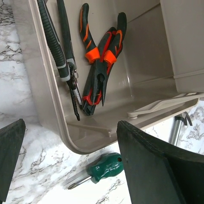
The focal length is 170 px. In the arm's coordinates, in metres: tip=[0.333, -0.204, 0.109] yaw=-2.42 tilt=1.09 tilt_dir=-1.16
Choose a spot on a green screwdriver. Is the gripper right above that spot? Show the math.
Green screwdriver: pixel (105, 167)
Going straight down, the gripper lands at: (48, 125)
Error right in the picture ≈ 0.093 m
Error up in the picture ≈ -0.063 m
Picture right, in the arm's axes = (cos(yaw), sin(yaw)) = (cos(-2.42), sin(-2.42)) = (-0.751, -0.661)
Picture up, in the arm's axes = (-sin(yaw), cos(yaw)) = (0.661, -0.751)
Move = error right × picture right + error up × picture up = 0.093 × (-0.751, -0.661) + (-0.063) × (0.661, -0.751) = (-0.111, -0.014) m
New position = tip + move = (0.333, -0.204) + (-0.111, -0.014) = (0.222, -0.218) m
Length of the move = √((-0.111)² + (-0.014)²) = 0.112 m
Lined up (within 0.02 m)? 0.112 ≥ 0.02, so no
